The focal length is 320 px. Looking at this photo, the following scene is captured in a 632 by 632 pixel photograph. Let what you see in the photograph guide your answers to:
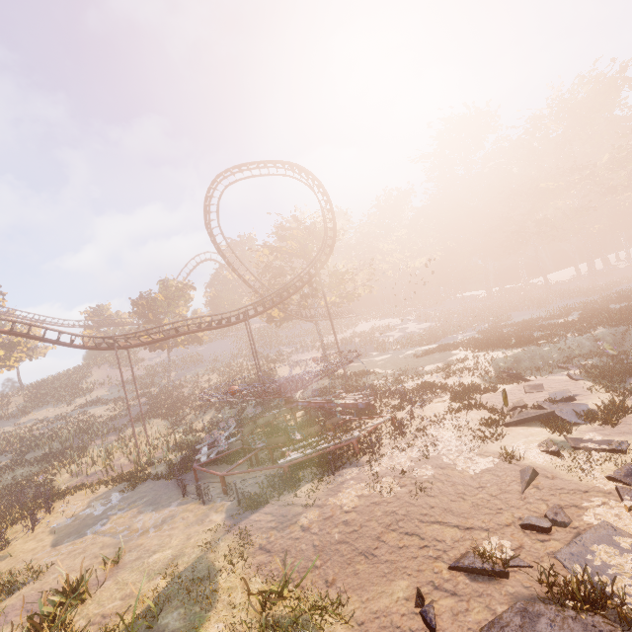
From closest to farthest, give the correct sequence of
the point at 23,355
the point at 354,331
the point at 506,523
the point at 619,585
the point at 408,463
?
the point at 619,585
the point at 506,523
the point at 408,463
the point at 23,355
the point at 354,331

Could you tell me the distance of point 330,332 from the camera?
63.5 meters

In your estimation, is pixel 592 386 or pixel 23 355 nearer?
pixel 592 386

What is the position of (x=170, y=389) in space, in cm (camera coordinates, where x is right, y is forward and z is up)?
(-2047, 4441, -1034)

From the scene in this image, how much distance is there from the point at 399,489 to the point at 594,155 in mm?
98191

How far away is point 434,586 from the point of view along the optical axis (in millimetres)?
6793

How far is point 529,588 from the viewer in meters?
6.20

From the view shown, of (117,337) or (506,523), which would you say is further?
(117,337)

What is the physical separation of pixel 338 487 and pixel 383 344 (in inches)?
1472

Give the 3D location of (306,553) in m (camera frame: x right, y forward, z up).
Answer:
(-0.26, 8.59, -6.46)

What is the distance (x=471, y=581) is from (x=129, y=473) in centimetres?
1999

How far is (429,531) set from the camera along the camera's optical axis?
8336 mm

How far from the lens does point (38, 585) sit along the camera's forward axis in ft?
34.5

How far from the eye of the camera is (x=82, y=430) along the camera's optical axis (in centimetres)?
3388

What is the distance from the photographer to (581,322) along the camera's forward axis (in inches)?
1069

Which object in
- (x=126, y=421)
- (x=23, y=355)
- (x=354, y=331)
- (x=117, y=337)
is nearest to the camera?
(x=117, y=337)

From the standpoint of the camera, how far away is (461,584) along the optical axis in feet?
21.9

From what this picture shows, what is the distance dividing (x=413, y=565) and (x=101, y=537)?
1261cm

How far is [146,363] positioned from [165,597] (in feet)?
204

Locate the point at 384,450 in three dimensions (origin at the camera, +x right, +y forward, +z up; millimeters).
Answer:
(2944, 13555, -5782)

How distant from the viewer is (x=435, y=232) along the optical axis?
70.1 metres

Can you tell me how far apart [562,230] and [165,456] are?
73231 millimetres

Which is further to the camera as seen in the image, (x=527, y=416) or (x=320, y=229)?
(x=320, y=229)
